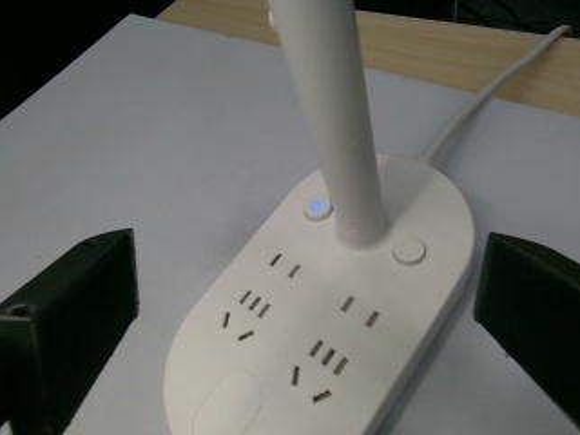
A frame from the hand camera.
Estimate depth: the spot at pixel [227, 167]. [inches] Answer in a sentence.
It's 11.4 inches away.
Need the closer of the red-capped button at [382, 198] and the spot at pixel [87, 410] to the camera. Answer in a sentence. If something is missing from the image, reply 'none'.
none
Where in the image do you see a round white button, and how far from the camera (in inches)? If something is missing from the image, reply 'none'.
[408, 251], 7.1 inches
